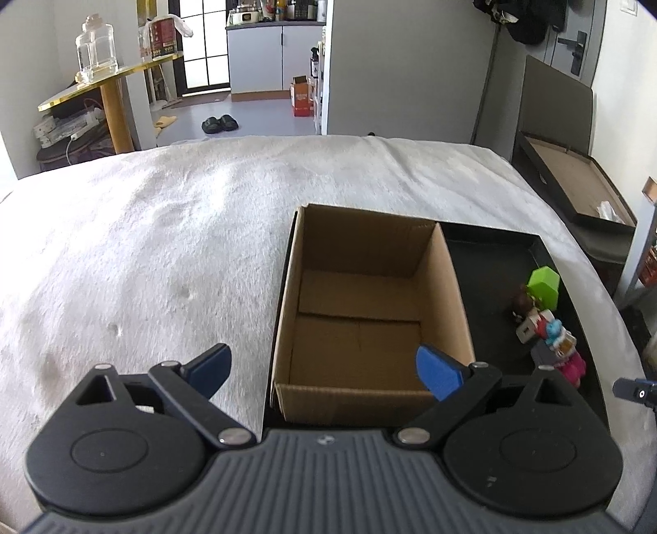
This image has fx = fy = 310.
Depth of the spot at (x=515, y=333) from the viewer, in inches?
13.3 inches.
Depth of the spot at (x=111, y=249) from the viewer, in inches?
16.6 inches.
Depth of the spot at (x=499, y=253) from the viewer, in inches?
17.2 inches.
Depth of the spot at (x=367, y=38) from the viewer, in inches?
47.7 inches.
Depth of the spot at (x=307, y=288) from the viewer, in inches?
14.2 inches.
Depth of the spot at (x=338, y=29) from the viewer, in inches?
46.3 inches.
